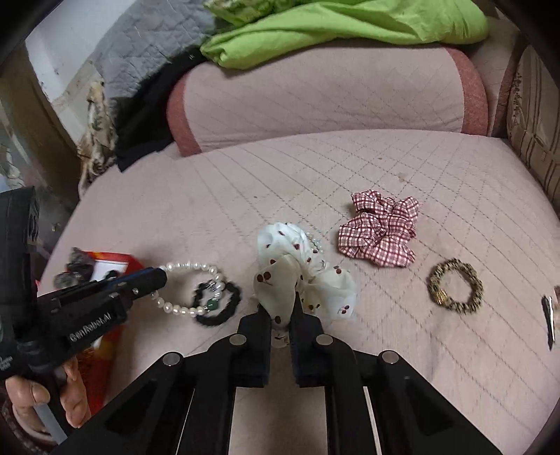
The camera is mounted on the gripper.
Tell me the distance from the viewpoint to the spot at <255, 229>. 257 millimeters
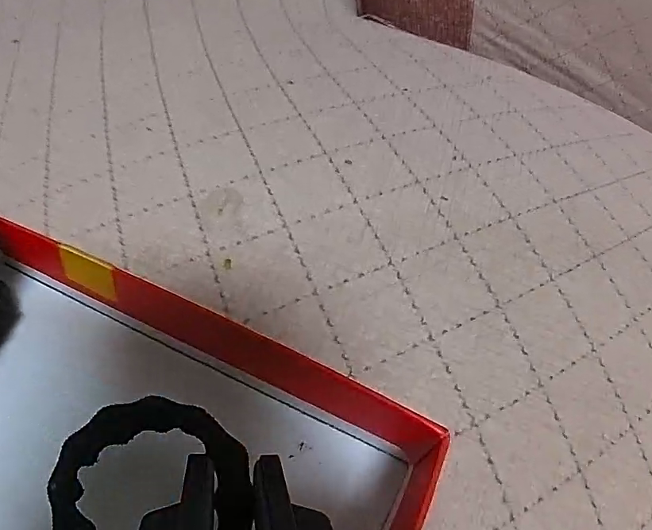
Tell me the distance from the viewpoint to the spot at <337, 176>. 220 millimeters
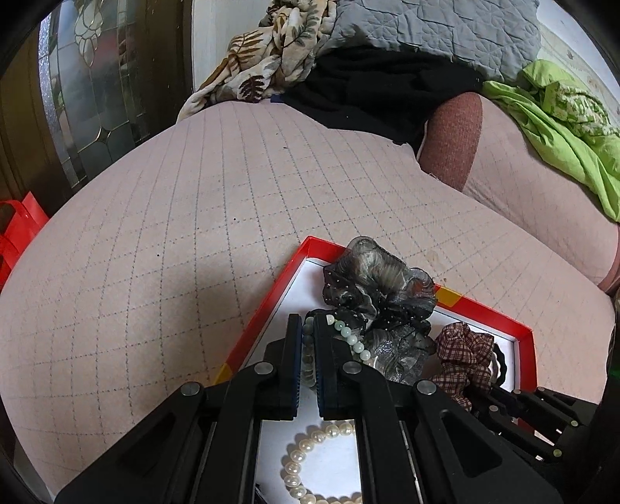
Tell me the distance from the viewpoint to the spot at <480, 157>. 348 millimeters
